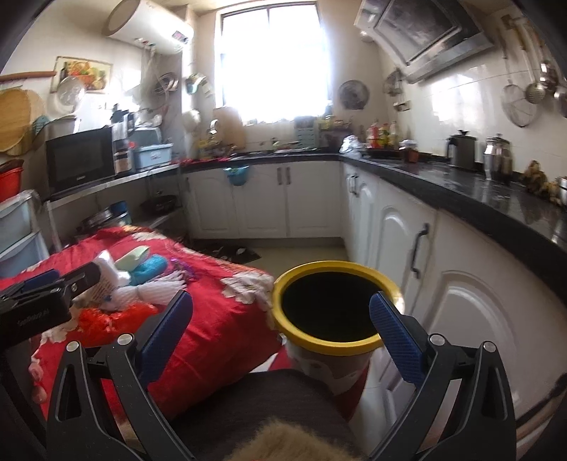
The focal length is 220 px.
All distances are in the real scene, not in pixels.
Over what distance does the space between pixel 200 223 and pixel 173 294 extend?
161.2cm

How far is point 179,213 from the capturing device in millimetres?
1721

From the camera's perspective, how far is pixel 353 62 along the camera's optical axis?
1.571m

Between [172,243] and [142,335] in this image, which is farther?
[172,243]

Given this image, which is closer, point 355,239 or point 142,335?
point 142,335

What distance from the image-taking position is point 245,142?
201.8 cm

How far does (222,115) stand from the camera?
74.68 inches

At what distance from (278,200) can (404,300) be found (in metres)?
1.265

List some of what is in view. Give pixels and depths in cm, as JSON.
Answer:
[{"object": "brown furry seat", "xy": [276, 408], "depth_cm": 21.2}, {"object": "black counter", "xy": [460, 192], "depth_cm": 23.7}]

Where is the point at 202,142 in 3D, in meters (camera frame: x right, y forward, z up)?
(-0.797, 1.961, 0.917)

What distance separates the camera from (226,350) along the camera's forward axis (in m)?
0.268

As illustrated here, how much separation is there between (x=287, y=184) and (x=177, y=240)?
939 mm

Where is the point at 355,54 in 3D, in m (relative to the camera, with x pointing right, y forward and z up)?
(0.735, 1.530, 1.793)

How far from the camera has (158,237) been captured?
2.090 feet

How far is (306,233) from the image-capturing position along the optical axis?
1.714 m

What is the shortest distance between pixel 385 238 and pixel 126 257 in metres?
0.732

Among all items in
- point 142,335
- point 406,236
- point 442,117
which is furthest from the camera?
point 442,117

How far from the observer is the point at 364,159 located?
868 mm
